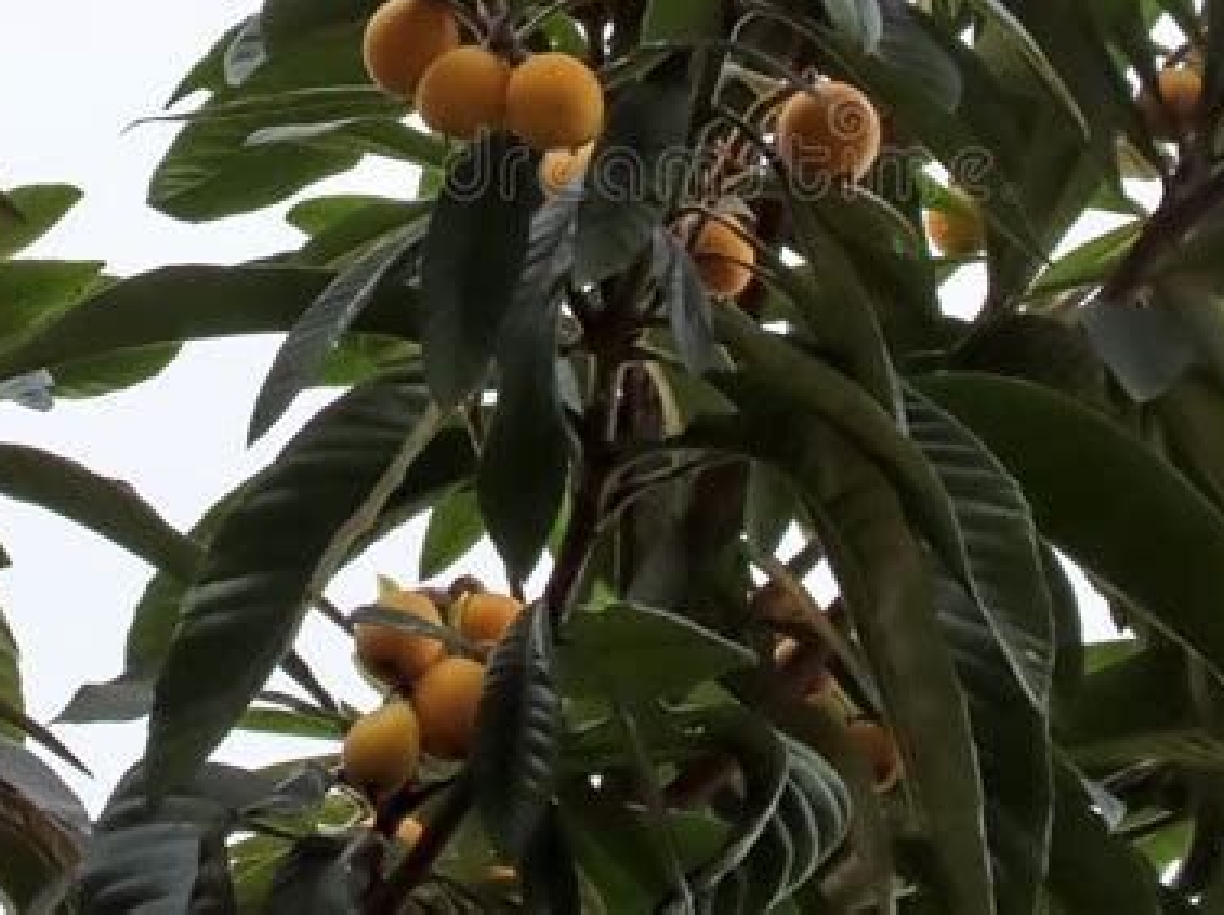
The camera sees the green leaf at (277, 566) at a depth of 1.4 metres.
